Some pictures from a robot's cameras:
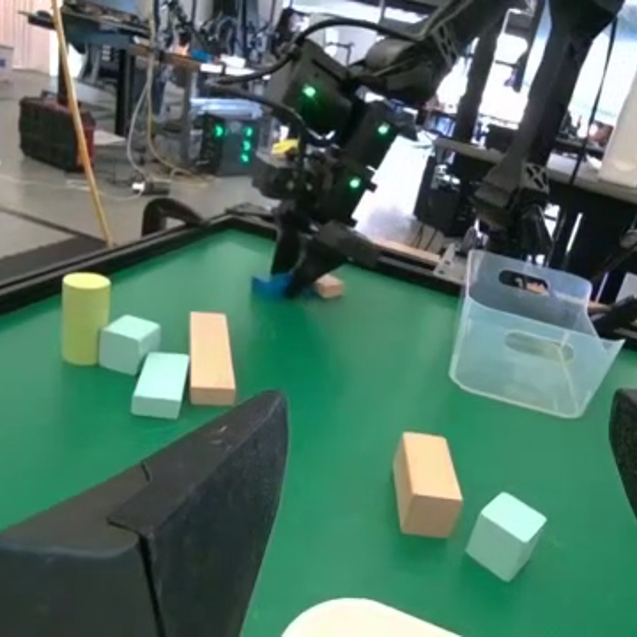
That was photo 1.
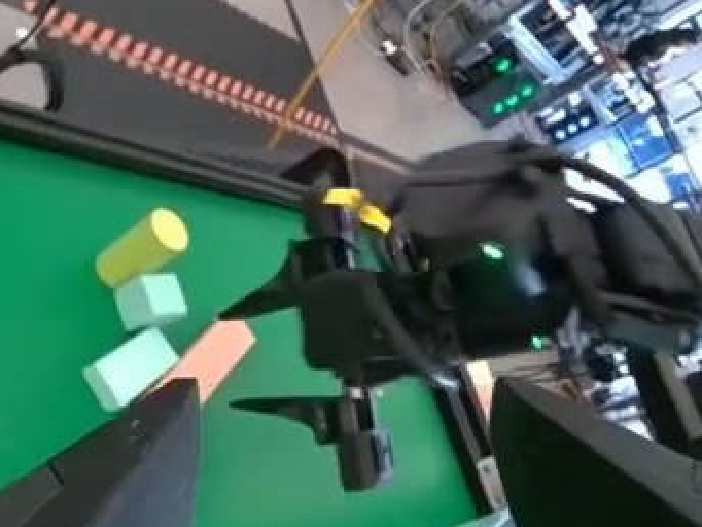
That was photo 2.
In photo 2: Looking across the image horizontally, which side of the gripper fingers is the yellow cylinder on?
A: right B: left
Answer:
B: left
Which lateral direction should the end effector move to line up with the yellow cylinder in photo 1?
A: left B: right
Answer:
A: left
